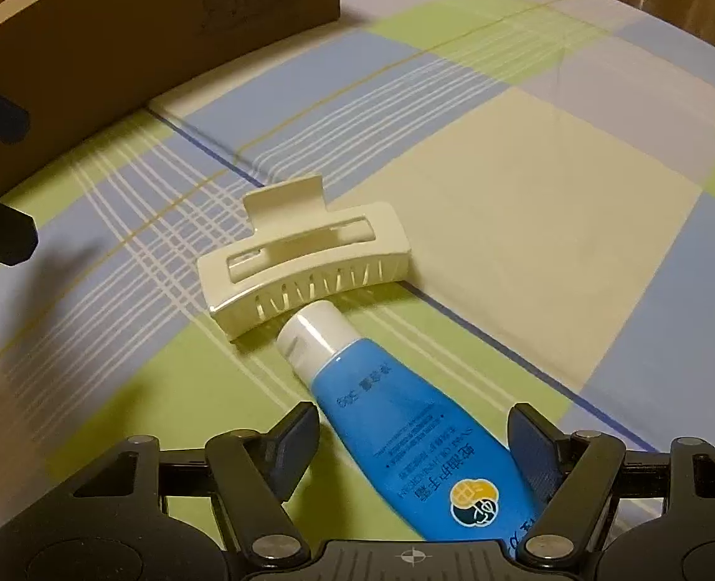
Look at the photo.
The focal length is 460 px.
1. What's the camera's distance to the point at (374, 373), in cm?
About 15 centimetres
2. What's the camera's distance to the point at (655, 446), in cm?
About 14 centimetres
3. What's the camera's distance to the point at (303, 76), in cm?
About 30 centimetres
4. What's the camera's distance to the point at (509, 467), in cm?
About 14 centimetres
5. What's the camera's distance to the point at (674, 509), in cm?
About 5 centimetres
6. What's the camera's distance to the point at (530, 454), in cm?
About 10 centimetres
